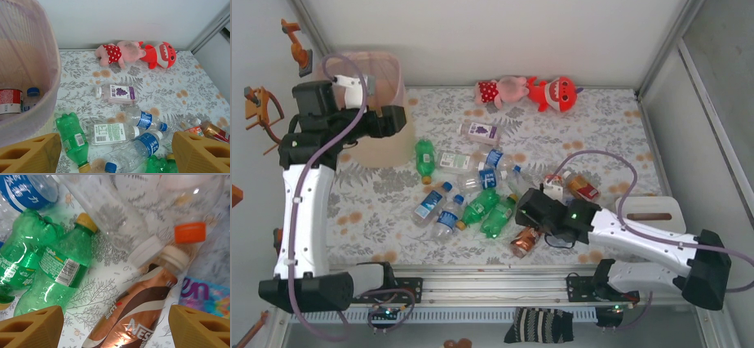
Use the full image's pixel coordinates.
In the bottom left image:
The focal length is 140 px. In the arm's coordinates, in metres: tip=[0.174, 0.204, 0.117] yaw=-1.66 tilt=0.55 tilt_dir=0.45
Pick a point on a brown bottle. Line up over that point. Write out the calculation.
Brown bottle: at (140, 308)
Going straight down, the gripper lands at: (133, 293)
Offset right in the picture ≈ 0.008 m
Offset up in the picture ≈ -0.014 m
Picture right, in the arm's axes = (cos(yaw), sin(yaw)) = (cos(-1.66), sin(-1.66)) = (-0.089, -0.996)
Picture up, in the arm's axes = (-sin(yaw), cos(yaw)) = (0.996, -0.089)
Move = offset right * picture right + offset up * picture up = 0.008 * (-0.089, -0.996) + (-0.014) * (0.996, -0.089) = (-0.015, -0.007) m
Goal = tip + move = (0.174, 0.204) + (-0.015, -0.007) = (0.159, 0.197) m
Length of the move = sqrt((-0.015)^2 + (-0.007)^2) = 0.017 m
Already lined up (within 0.02 m)? 0.017 < 0.02, so yes
